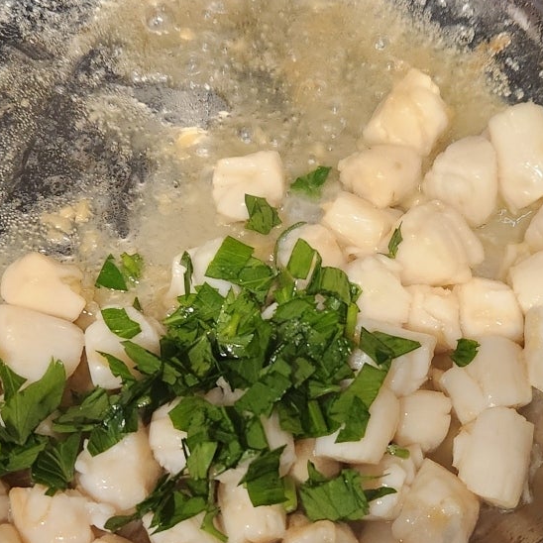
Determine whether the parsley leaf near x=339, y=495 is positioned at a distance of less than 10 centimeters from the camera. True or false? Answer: False
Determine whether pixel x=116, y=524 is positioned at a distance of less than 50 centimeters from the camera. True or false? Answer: True
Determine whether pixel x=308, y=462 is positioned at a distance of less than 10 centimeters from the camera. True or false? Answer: False
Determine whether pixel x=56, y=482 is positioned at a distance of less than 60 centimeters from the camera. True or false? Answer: True
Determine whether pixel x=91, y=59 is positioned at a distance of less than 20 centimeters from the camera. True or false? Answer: False
